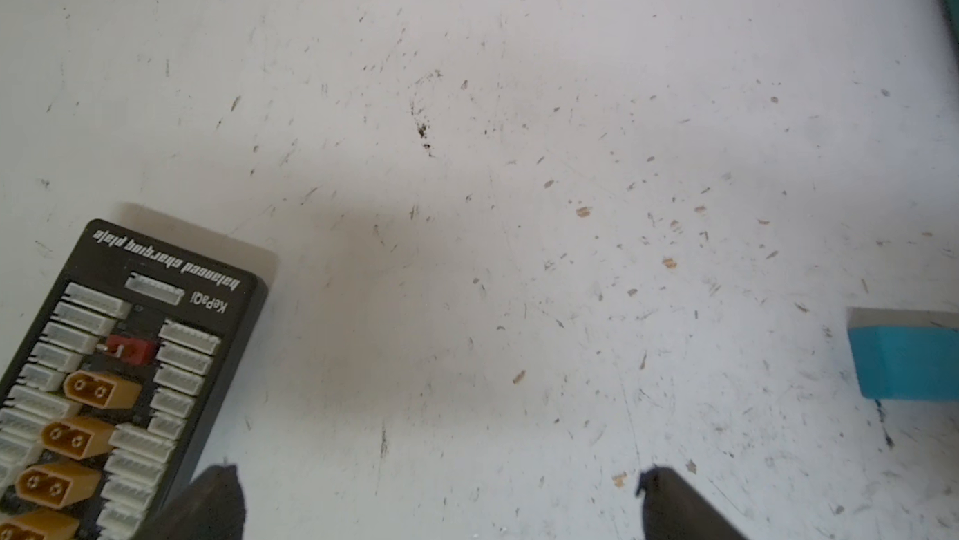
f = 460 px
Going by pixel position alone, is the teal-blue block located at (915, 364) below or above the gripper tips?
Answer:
In the picture, the teal-blue block located at (915, 364) is above the gripper tips.
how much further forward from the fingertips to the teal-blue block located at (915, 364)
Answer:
9.2 centimeters from the fingertips.
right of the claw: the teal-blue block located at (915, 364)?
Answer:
yes
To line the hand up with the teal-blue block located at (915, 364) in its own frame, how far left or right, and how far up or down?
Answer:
Move 20.7 centimeters to the right and 5.4 centimeters down.
